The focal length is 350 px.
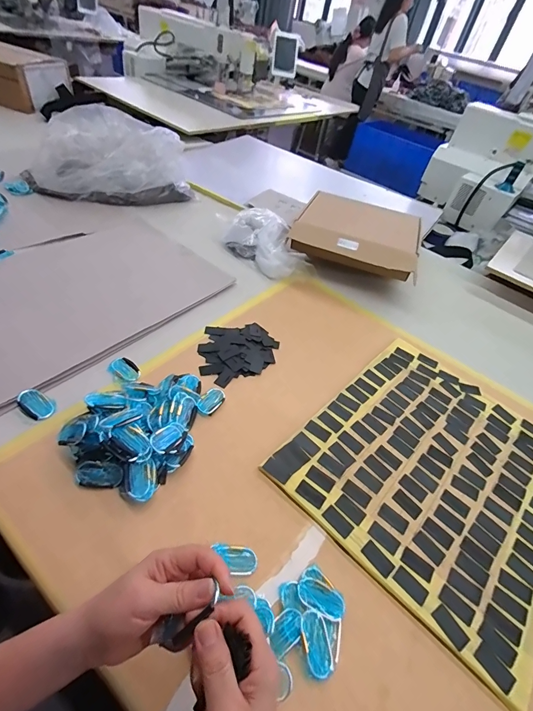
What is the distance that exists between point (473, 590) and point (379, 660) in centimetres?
16.3

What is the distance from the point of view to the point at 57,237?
0.839m

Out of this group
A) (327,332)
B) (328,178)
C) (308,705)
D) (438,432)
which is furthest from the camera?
(328,178)

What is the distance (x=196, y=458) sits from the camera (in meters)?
0.520

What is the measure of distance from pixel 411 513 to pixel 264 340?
0.399 m

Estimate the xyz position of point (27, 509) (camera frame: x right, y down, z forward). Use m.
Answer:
(-0.307, 0.198, 0.441)

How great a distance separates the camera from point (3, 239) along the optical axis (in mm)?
791

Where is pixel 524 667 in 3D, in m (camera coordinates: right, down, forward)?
(0.296, 0.359, 0.406)

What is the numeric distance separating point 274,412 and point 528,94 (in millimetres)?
1953

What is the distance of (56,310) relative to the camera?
77.0cm

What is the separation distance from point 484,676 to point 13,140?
1.660 metres

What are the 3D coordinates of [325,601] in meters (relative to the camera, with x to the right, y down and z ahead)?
(0.070, 0.292, 0.414)

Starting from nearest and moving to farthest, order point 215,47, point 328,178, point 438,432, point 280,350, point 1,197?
point 438,432
point 280,350
point 1,197
point 328,178
point 215,47

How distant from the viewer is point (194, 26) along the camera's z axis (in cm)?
176.1

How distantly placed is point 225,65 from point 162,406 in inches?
79.86

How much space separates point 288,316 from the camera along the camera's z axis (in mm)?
803

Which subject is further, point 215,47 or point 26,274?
point 215,47

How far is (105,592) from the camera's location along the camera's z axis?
303 mm

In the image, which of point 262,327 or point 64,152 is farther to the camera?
point 64,152

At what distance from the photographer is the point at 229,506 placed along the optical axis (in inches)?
19.22

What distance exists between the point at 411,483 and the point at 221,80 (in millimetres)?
2147

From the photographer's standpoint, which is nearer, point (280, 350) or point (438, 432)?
point (438, 432)

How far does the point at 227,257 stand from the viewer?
0.946 m
